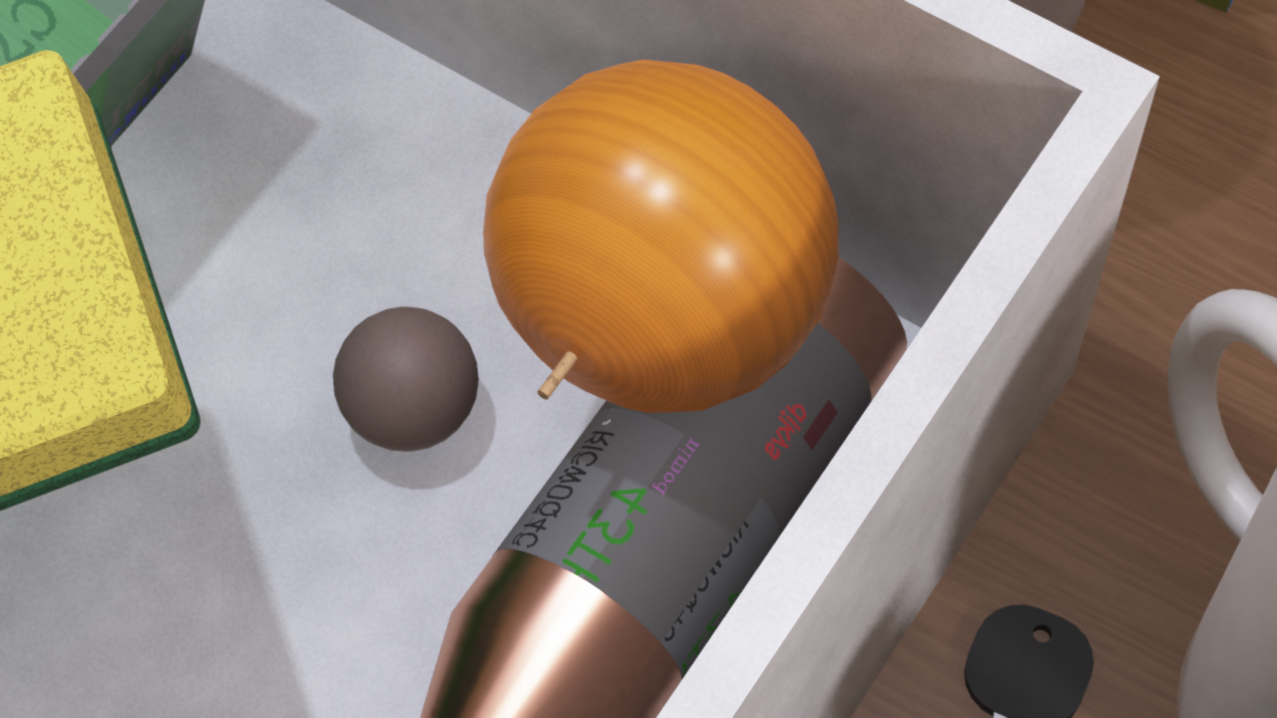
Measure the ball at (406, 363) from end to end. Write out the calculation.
Real span: about 3.1 cm
Endpoints: (406, 306), (406, 451)
Apparent span = 451 - 306 = 145 px
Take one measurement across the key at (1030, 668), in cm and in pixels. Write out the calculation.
Real span: about 2.5 cm
Endpoints: (972, 645), (1085, 690)
Apparent span = sqrt((1085 - 972)^2 + (690 - 645)^2) = 122 px
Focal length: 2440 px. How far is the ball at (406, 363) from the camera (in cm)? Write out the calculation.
Distance from the camera = focal length * real span / apparent span = 2440 * 3.1 / 145 = 52.2 cm
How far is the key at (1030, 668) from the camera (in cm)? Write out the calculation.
Distance from the camera = focal length * real span / apparent span = 2440 * 2.5 / 122 = 50.0 cm
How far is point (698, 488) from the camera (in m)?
0.488
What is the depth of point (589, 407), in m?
0.547
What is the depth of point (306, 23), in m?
0.597
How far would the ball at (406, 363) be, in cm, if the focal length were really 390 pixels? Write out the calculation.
Distance from the camera = focal length * real span / apparent span = 390 * 3.1 / 145 = 8.3 cm
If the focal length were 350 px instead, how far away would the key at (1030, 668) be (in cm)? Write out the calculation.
Distance from the camera = focal length * real span / apparent span = 350 * 2.5 / 122 = 7.2 cm
